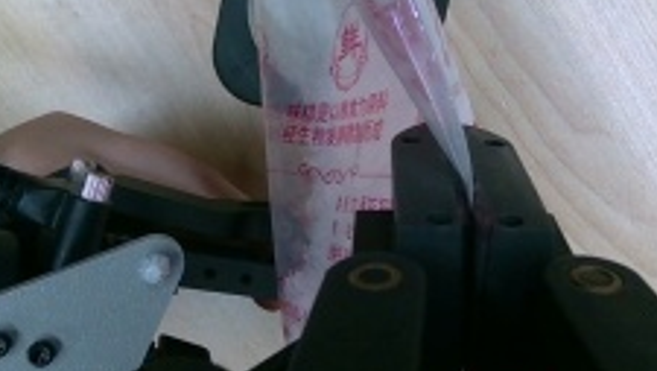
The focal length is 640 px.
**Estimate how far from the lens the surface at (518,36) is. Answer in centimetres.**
about 28.3 centimetres

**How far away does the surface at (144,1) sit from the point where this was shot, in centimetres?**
about 29.1 centimetres

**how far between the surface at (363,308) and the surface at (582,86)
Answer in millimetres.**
about 251 millimetres

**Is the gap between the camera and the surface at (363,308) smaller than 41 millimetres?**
no

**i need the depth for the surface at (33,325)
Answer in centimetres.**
about 12.9 centimetres

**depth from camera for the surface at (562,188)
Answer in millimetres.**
about 291 millimetres

